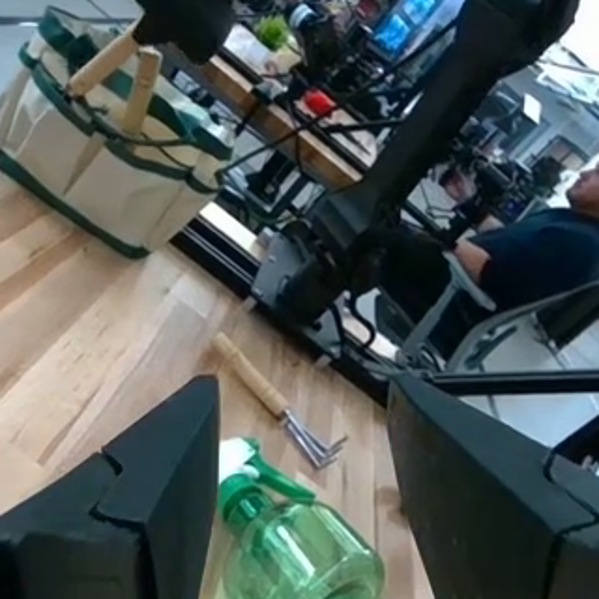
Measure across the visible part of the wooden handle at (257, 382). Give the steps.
Actual span: about 9.5 cm
Edges: (216, 335), (284, 412)
Apparent span = sqrt((284 - 216)^2 + (412 - 335)^2) = 103 px
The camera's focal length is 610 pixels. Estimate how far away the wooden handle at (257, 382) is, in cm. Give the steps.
Distance = focal length * actual span / apparent span = 610 * 9.5 / 103 = 56.3 cm
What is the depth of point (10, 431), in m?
0.370
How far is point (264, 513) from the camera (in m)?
0.375
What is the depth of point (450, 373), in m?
0.716
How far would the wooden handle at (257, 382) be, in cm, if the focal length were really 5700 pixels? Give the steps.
Distance = focal length * actual span / apparent span = 5700 * 9.5 / 103 = 525.7 cm
